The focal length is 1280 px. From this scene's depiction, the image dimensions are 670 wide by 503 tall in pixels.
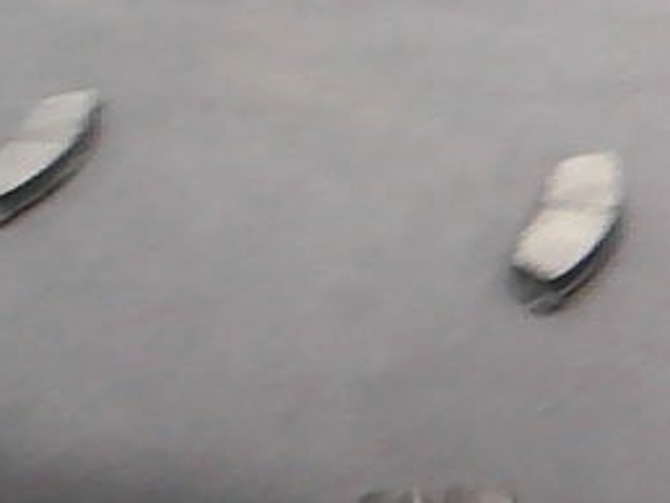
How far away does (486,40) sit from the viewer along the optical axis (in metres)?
0.73

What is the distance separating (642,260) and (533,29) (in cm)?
23.2

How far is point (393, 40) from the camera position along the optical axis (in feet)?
2.43

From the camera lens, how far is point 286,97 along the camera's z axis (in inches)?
27.40

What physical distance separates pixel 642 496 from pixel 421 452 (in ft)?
0.27

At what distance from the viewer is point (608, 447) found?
1.526 feet

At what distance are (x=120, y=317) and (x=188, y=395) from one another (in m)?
0.06

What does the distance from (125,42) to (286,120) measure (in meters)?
0.14

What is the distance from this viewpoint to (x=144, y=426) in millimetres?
501

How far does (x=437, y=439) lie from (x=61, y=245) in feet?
0.71

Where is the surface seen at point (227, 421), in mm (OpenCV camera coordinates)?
(-41, 66, 497)

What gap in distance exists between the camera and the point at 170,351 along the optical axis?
532mm

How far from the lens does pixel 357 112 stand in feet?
2.21

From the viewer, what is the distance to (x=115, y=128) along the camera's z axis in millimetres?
681

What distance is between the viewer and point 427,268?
560mm

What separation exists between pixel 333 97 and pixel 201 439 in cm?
25.7

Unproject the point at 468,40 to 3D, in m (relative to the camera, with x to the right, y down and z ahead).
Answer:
(0.077, -0.122, 0.735)

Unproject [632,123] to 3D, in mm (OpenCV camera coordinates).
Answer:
(152, -66, 647)
